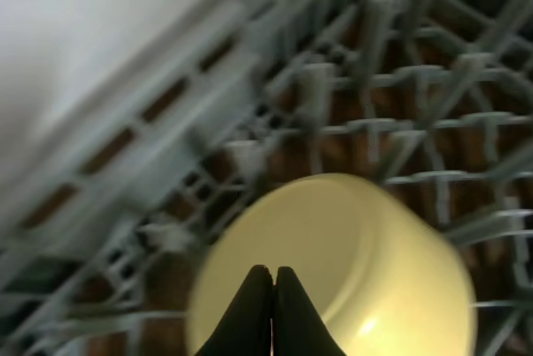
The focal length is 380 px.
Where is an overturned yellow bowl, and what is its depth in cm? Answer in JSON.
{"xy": [377, 252], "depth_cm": 14.7}
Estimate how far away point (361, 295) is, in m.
0.14
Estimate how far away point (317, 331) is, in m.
0.06
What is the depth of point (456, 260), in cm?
16.5
